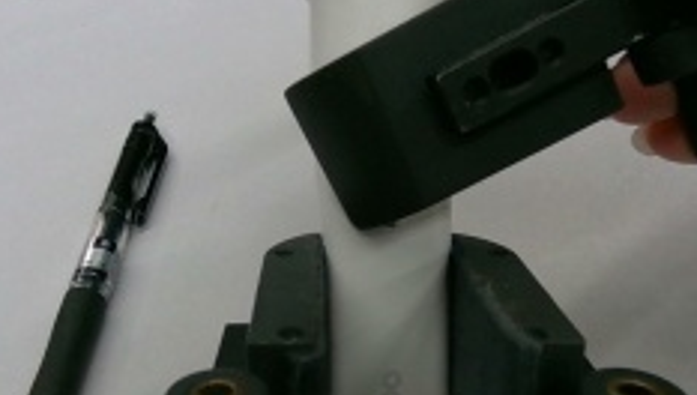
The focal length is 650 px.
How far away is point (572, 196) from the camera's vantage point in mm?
235

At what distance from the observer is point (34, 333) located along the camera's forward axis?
0.18 meters

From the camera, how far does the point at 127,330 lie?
0.18 metres

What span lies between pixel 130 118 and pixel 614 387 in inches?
9.47

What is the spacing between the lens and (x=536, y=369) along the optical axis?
73 millimetres

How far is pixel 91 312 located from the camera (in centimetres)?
17.8

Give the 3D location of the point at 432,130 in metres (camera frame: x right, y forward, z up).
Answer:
(0.010, 0.079, 0.008)

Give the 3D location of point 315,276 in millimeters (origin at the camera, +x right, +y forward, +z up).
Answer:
(-5, 91, -11)

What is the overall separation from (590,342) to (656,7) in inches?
4.92

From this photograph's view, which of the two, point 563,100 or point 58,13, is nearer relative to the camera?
point 563,100

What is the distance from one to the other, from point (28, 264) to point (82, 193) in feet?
0.12

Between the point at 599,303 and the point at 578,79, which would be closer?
the point at 578,79

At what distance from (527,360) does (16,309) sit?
16.8 centimetres

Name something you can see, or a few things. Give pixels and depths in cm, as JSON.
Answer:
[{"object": "white glue stick", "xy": [387, 258], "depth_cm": 9.2}]

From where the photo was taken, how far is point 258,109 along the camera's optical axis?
10.93 inches

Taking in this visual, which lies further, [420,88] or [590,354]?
[590,354]

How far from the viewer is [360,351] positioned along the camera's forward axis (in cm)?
9.1

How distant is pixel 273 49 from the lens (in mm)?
317
